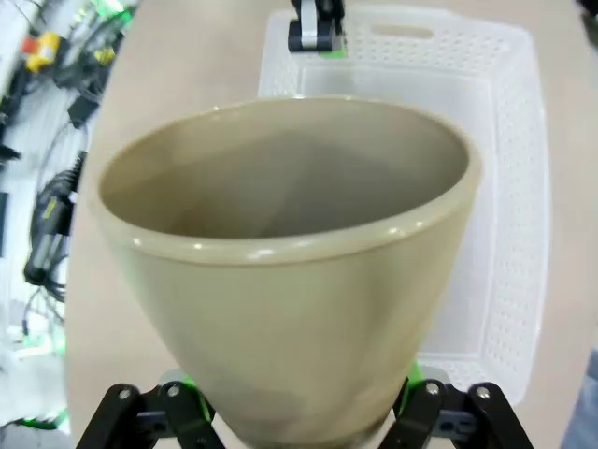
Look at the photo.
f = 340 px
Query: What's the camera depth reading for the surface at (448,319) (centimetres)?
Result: Estimated at 27.0 centimetres.
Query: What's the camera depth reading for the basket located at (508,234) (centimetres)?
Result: Estimated at 25.8 centimetres.
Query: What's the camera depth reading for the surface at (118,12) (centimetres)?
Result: Estimated at 49.3 centimetres.
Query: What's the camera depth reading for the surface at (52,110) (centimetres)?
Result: Estimated at 54.4 centimetres.
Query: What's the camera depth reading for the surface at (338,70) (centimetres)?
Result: Estimated at 30.0 centimetres.
